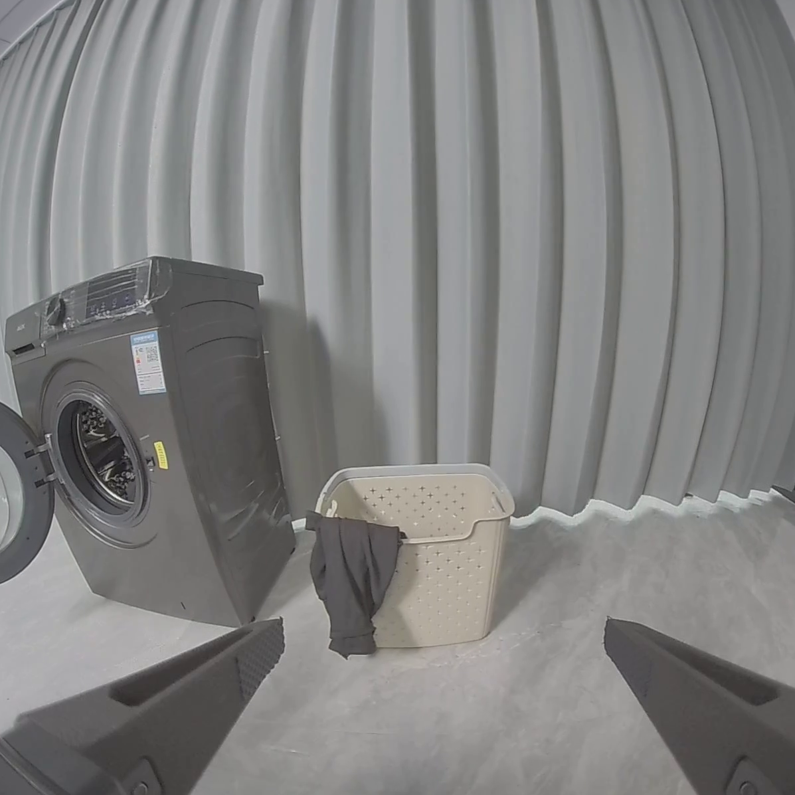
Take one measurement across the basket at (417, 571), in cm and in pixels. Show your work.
Actual size ~ 41.9 cm
Endpoints: (414, 466), (420, 646)
Size in pixels = sqrt((420 - 414)**2 + (646 - 466)**2) = 180 px
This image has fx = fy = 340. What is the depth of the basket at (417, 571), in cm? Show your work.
Depth = focal length * actual size / size in pixels = 340 * 41.9 / 180 = 79.1 cm
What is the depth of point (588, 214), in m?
0.874
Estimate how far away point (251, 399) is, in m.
0.803
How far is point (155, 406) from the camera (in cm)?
52.1
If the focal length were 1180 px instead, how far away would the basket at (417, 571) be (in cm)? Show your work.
Depth = focal length * actual size / size in pixels = 1180 * 41.9 / 180 = 274.7 cm
